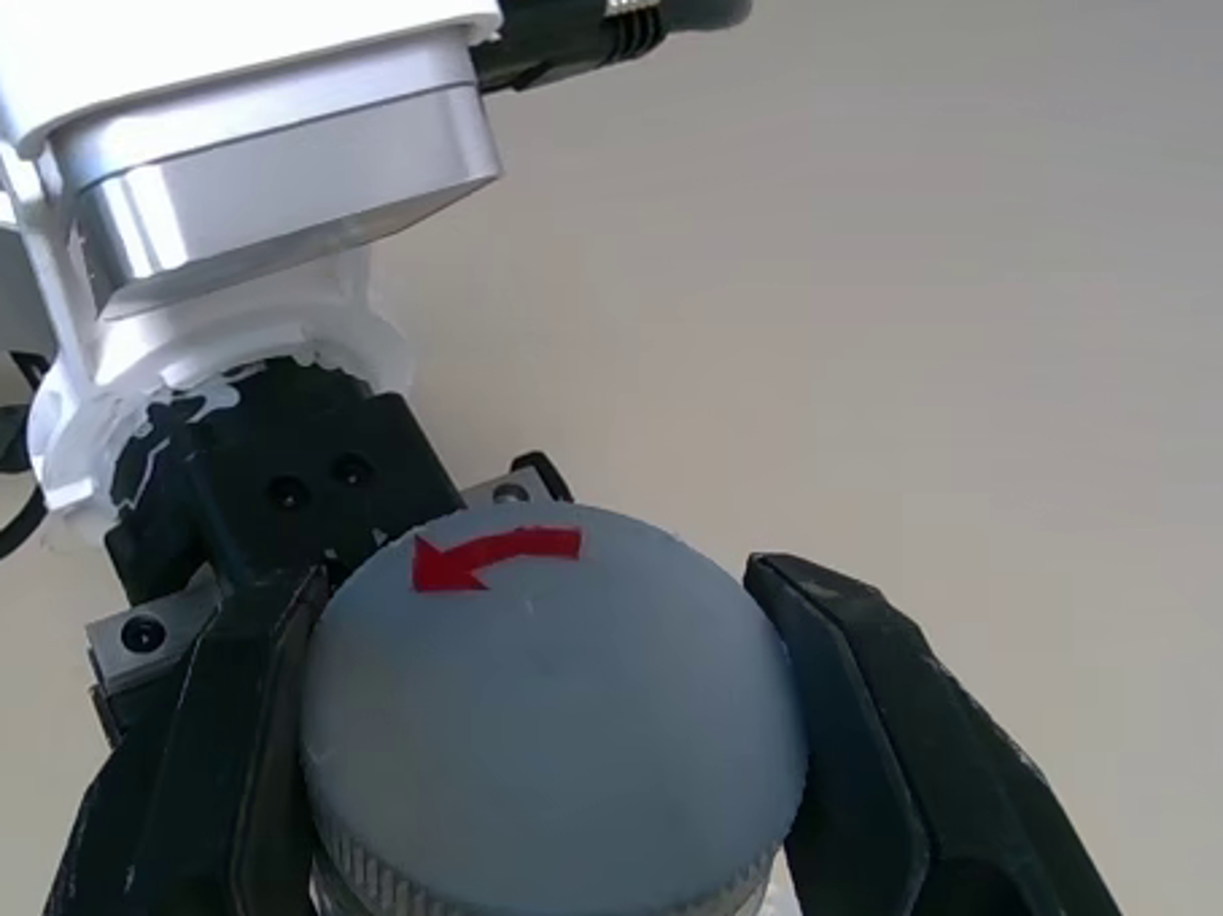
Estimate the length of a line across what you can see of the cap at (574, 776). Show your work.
Real size ≈ 4.5 cm
Endpoints: (304, 683), (780, 848)
Size in the image = √((780 - 304)² + (848 - 683)²) = 504 px
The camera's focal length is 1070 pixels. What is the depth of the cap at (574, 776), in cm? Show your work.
Distance from the camera = focal length · real size / size in the image = 1070 · 4.5 / 504 = 9.6 cm
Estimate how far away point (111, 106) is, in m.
0.113
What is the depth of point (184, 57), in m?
0.112
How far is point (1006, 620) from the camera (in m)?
0.374
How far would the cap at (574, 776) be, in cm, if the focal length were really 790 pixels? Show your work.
Distance from the camera = focal length · real size / size in the image = 790 · 4.5 / 504 = 7.1 cm
